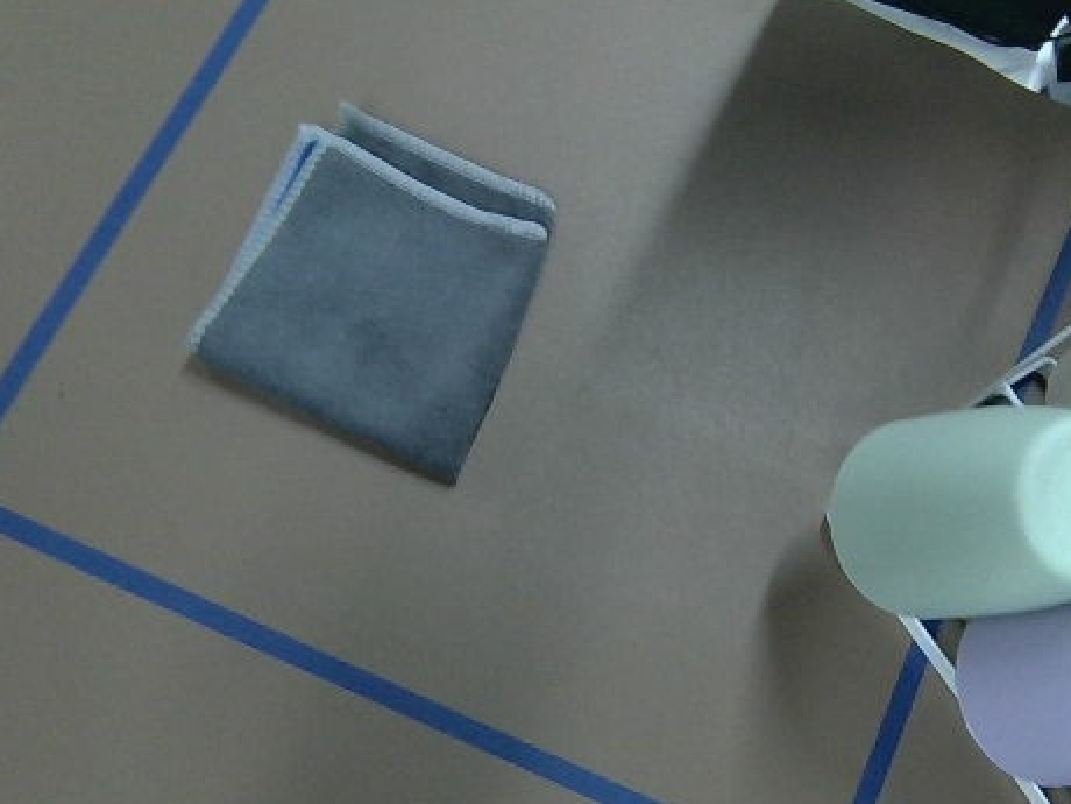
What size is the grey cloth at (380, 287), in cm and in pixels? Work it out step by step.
True size ≈ 13.4 cm
Opposite edges: (317, 418), (446, 154)
Apparent size = √((446 − 317)² + (418 − 154)²) = 294 px
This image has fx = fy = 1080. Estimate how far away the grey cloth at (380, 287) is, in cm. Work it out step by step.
Depth = focal length × true size / apparent size = 1080 × 13.4 / 294 = 49.2 cm
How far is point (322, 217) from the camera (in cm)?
46.9
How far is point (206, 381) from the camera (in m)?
0.460
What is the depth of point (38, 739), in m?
0.424
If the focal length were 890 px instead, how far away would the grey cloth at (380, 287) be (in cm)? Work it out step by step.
Depth = focal length × true size / apparent size = 890 × 13.4 / 294 = 40.6 cm
